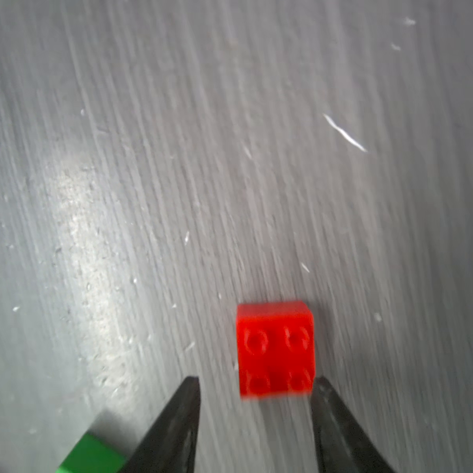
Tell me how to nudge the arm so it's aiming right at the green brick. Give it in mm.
Left 77 mm, down 44 mm.
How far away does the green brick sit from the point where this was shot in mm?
115 mm.
